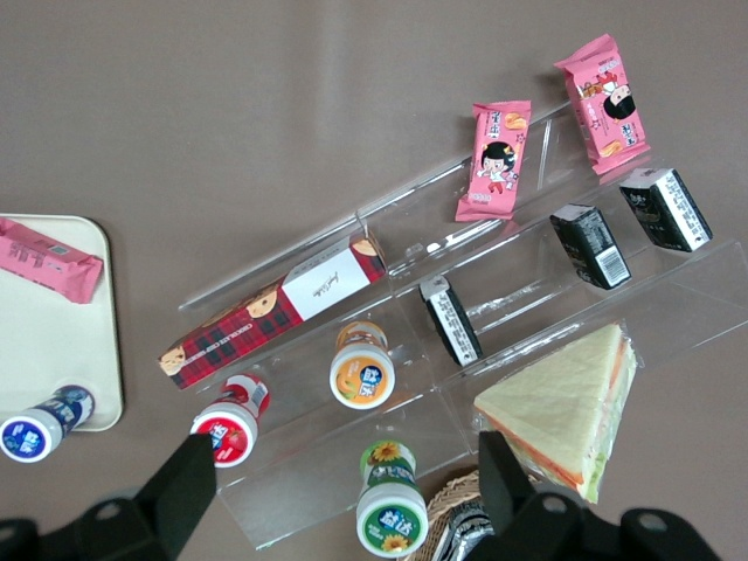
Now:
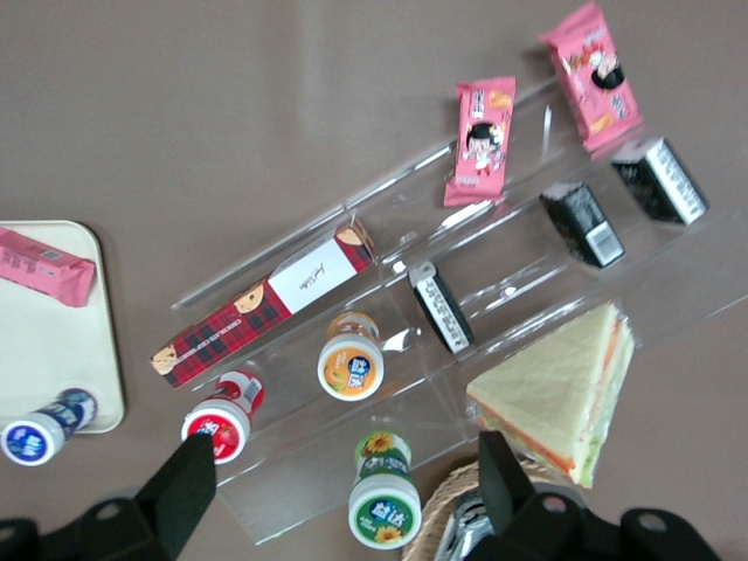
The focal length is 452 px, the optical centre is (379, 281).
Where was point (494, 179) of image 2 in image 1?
[506, 197]
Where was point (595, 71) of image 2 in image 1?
[607, 100]
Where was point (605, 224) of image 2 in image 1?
[614, 248]
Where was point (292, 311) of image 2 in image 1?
[304, 318]
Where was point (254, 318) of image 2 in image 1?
[265, 323]
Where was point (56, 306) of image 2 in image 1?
[60, 302]
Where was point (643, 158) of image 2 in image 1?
[652, 186]
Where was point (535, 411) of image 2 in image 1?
[544, 427]
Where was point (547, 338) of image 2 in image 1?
[554, 355]
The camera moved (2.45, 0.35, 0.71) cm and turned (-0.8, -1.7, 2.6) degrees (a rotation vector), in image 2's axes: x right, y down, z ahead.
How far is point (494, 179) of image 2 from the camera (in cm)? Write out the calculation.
Same point in image 1: (506, 197)
Lens distortion: small
Without the rotation = (506, 197) rotated by (0.8, 1.7, -2.6) degrees = (517, 184)
Shift in x = 517 - 494 = 23 px
Pixels from centre = 517 - 379 = 138 px
Depth = (focal length * move right - pixels from centre * move ahead) / shift = (452 * 2.45 - 138 * 0.71) / 23 = (1107.4 - 97.98) / 23 = 1009.42 / 23 = 43.9 cm
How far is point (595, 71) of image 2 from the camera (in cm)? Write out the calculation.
Same point in image 1: (607, 100)
Lens distortion: small
Without the rotation = (607, 100) rotated by (0.8, 1.7, -2.6) degrees = (617, 79)
Shift in x = 617 - 595 = 22 px
Pixels from centre = 617 - 379 = 238 px
Depth = (focal length * move right - pixels from centre * move ahead) / shift = (452 * 2.45 - 238 * 0.71) / 22 = (1107.4 - 168.98) / 22 = 938.42 / 22 = 42.7 cm
